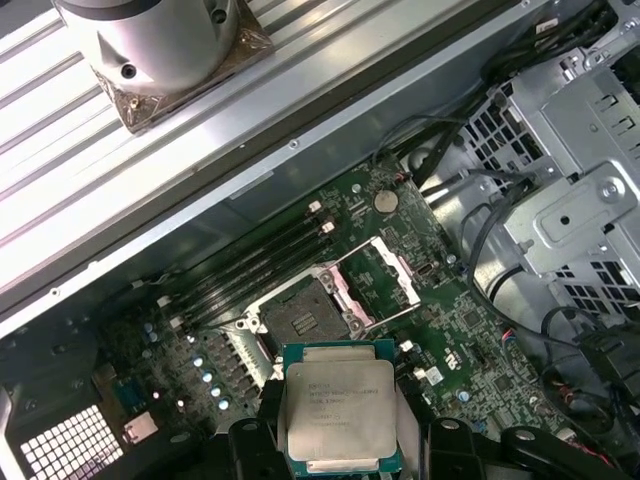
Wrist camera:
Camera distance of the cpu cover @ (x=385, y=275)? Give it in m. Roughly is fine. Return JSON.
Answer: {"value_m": 0.34}
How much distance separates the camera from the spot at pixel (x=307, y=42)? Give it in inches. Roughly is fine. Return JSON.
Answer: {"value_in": 15}
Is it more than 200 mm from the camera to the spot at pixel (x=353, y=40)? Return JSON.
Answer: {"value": true}
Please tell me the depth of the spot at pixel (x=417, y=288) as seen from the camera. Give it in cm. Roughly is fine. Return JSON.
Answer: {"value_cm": 34}
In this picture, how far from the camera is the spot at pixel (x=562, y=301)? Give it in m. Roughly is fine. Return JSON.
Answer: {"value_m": 0.35}
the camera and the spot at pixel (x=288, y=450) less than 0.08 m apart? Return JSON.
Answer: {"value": false}
